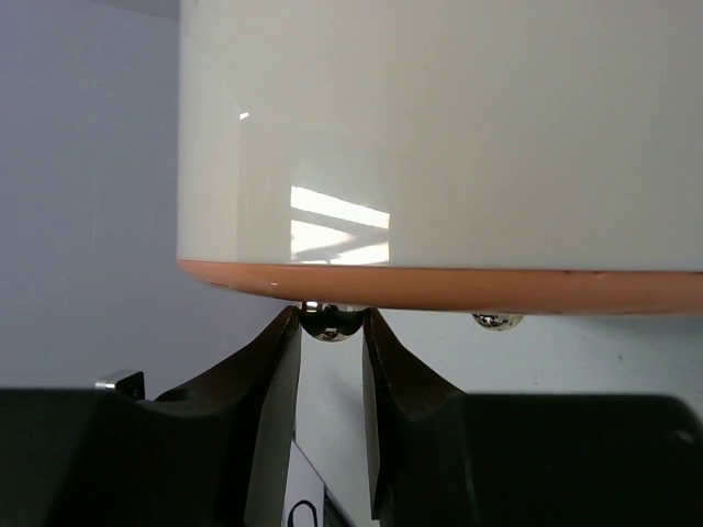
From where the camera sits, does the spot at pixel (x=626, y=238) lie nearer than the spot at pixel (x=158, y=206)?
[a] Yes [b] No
a
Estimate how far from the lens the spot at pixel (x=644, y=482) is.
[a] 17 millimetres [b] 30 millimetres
b
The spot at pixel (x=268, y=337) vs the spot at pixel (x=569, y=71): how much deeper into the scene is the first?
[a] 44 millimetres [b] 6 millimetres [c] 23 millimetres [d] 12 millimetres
a
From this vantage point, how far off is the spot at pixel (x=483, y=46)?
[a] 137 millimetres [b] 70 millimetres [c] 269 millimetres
b
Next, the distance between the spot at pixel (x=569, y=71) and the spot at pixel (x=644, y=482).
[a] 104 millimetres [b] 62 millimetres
b
